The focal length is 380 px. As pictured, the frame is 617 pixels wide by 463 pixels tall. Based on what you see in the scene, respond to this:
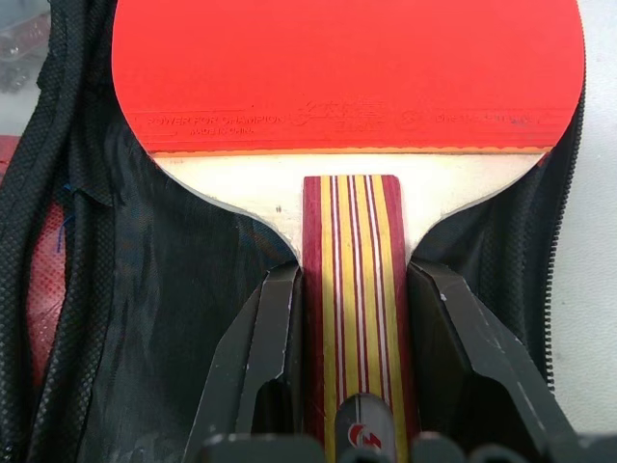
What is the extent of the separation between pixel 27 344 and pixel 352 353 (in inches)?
3.61

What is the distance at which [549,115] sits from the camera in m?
0.109

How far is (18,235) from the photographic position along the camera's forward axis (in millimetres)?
113

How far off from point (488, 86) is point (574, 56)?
0.096 ft

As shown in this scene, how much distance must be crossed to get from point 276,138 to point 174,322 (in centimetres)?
6.1

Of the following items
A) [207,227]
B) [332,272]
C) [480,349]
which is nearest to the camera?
[480,349]

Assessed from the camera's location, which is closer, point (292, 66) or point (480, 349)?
point (480, 349)

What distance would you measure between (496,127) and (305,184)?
5.8 centimetres

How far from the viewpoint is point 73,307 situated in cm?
10.7

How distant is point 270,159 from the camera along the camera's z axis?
0.105 metres

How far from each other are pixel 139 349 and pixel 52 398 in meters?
0.023

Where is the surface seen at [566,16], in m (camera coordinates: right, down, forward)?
(0.079, -0.065, 0.114)

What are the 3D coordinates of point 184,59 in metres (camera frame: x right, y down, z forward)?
(-0.035, -0.050, 0.110)

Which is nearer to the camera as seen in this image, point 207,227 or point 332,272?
point 332,272

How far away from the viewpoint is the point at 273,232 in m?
0.117

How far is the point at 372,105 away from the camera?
10.9 centimetres

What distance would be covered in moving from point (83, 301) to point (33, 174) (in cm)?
4.6

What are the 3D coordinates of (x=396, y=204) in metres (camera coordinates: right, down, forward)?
(0.023, -0.007, 0.096)

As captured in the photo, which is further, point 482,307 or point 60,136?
point 60,136

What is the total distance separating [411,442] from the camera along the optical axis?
74 mm

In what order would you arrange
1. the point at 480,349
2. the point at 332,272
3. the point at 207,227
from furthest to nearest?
the point at 207,227
the point at 332,272
the point at 480,349

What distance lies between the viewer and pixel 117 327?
110 mm

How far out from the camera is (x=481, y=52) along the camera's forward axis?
11.0 cm
